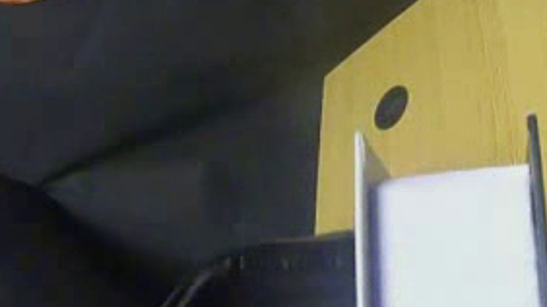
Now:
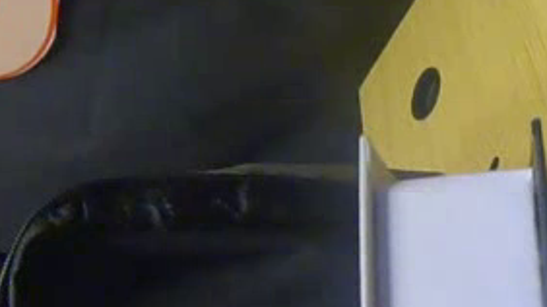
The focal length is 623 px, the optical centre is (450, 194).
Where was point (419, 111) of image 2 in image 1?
[383, 121]
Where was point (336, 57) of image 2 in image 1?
[316, 47]
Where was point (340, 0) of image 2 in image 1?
[336, 3]
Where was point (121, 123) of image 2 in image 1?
[103, 64]
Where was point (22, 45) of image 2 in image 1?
out of view
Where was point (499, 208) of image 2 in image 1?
moved
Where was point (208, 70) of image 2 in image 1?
[198, 36]
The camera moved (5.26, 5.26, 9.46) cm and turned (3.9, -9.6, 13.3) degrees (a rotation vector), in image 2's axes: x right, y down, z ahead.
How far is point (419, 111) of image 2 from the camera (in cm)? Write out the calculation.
Match in image 1: (383, 121)
Lens distortion: too large to triangulate
Estimated depth: about 61.8 cm
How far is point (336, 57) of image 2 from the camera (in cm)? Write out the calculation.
Match in image 1: (316, 47)
Lens distortion: too large to triangulate
Estimated depth: about 71.7 cm
